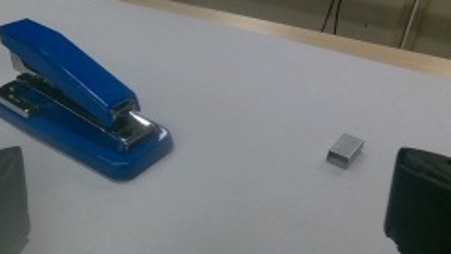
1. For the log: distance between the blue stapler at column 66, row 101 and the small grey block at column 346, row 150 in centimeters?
17.2 centimetres.
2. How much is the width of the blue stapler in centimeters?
5.6 centimetres.
